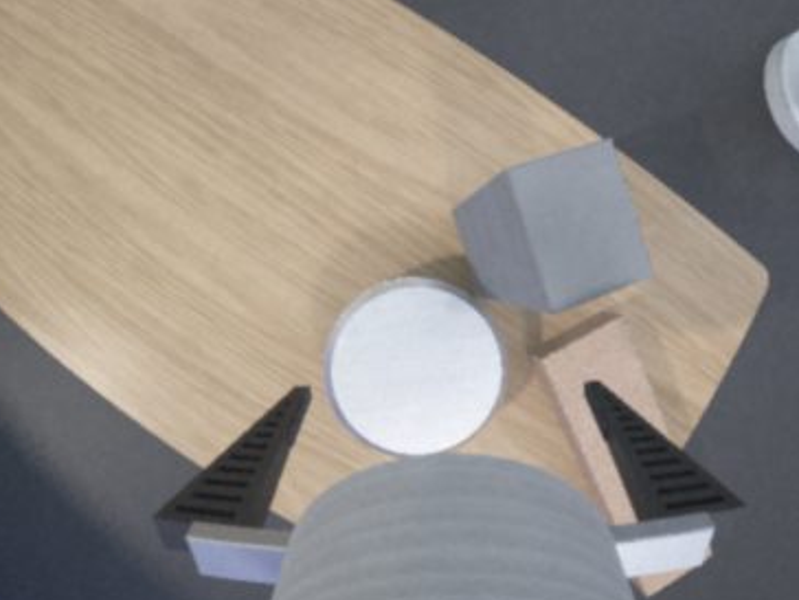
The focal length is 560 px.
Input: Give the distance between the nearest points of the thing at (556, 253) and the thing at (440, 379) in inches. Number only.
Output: 0.2
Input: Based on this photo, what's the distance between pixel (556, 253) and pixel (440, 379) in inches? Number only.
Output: 4.2
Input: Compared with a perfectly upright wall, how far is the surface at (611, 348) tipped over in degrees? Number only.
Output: 90
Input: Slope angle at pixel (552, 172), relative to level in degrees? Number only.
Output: 0
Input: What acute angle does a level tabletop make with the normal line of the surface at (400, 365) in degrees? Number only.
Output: 90
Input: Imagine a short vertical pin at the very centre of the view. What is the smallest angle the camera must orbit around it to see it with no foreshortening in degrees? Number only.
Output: 86
